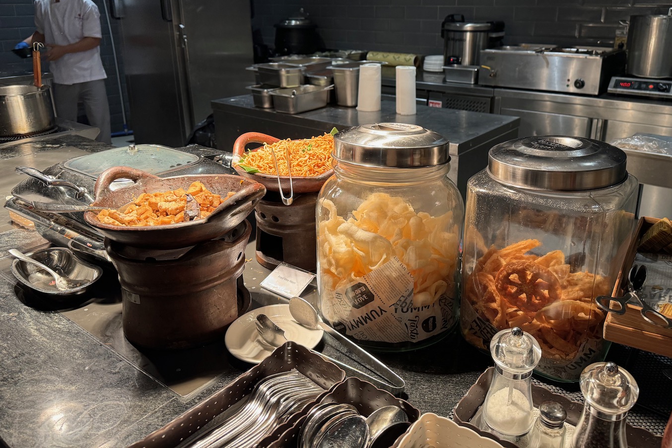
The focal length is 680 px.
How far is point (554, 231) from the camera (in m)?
0.849
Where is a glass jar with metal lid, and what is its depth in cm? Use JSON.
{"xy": [547, 245], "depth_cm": 86.2}
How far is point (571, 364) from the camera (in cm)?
86.1
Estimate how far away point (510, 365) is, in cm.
71.8
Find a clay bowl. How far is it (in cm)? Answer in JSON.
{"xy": [172, 230], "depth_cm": 85.5}
